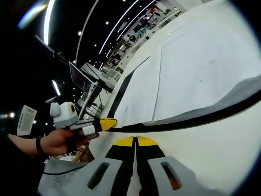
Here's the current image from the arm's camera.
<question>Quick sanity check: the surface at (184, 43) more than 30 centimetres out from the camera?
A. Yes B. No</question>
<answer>B. No</answer>
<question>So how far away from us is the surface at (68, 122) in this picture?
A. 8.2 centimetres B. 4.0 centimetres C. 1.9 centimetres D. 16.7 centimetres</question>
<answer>D. 16.7 centimetres</answer>
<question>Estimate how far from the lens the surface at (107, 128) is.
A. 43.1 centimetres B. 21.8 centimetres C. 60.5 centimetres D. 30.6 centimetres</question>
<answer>B. 21.8 centimetres</answer>
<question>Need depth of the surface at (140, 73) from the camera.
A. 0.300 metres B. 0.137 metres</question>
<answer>A. 0.300 metres</answer>
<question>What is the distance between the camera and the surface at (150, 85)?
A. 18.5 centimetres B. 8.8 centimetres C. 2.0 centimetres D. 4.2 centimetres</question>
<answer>A. 18.5 centimetres</answer>
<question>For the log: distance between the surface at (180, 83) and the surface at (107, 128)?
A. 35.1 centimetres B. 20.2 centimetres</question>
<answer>B. 20.2 centimetres</answer>
